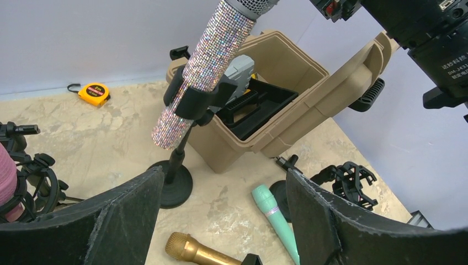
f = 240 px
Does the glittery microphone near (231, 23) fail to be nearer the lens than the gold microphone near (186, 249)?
no
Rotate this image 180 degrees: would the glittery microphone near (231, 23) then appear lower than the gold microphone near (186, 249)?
yes
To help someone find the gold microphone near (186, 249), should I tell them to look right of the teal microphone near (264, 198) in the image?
no
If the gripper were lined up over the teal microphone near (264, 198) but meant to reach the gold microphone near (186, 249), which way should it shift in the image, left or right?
left
